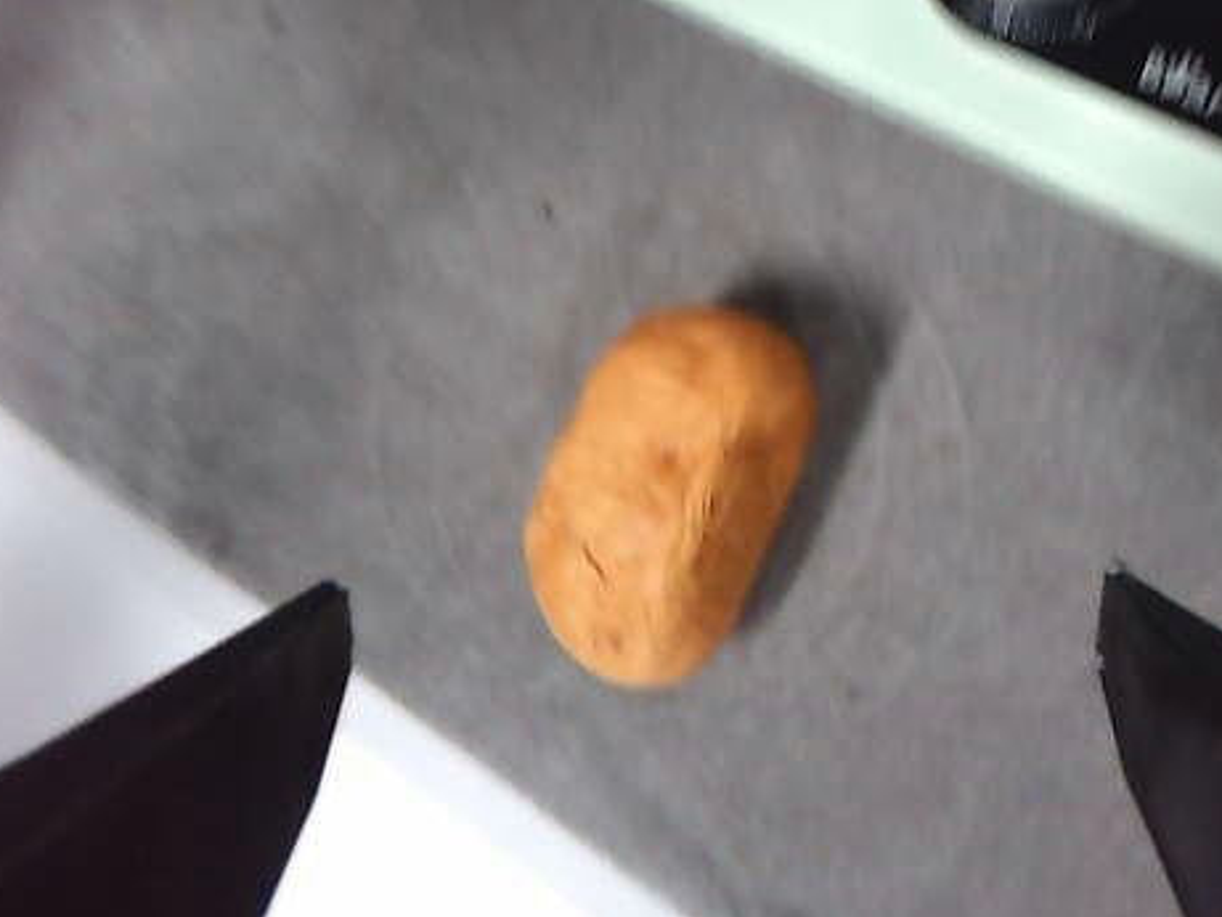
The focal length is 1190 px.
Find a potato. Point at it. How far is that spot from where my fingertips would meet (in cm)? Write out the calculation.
Where the fingertips would meet: pixel (733, 619), depth ≈ 12.3 cm
Potato: pixel (669, 491), depth ≈ 25.8 cm
Forward = object depth - fingertip depth = 25.8 - 12.3 = 13.5 cm
Right of the fingertips ≈ -1.3 cm
Down from the fingertips ≈ 0.5 cm
Distance = sqrt(forward^2 + right^2 + down^2) = sqrt(13.5^2 + (-1.3)^2 + 0.5^2) = 13.6 cm
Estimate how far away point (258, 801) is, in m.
0.103
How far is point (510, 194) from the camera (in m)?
0.330
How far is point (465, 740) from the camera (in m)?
0.330
